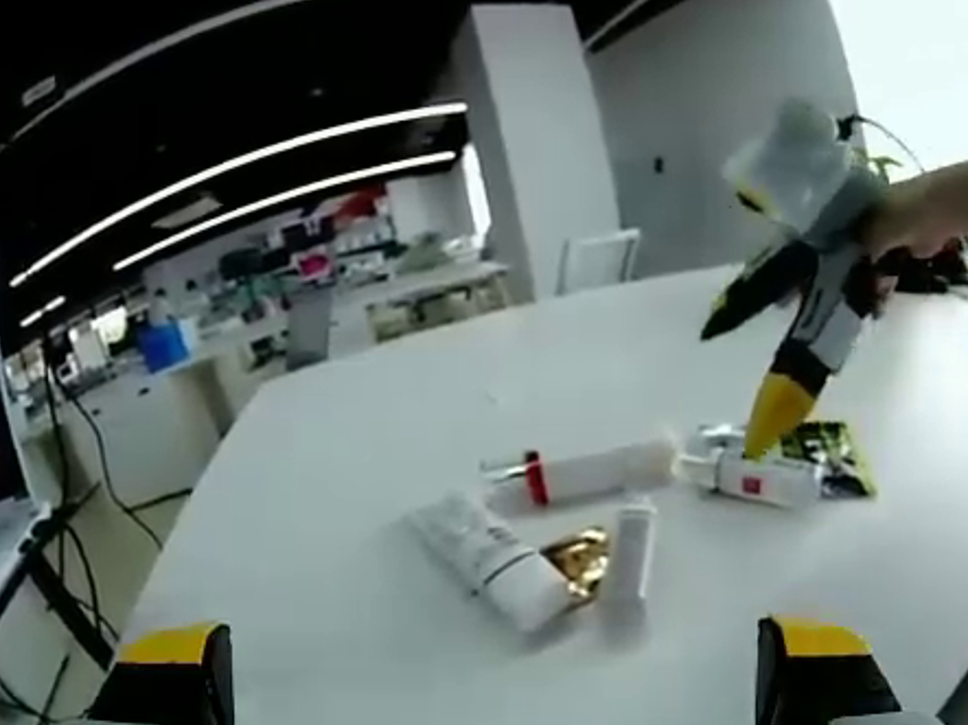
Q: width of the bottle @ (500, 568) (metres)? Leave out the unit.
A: 0.044
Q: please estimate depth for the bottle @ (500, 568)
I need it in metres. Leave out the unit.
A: 0.273
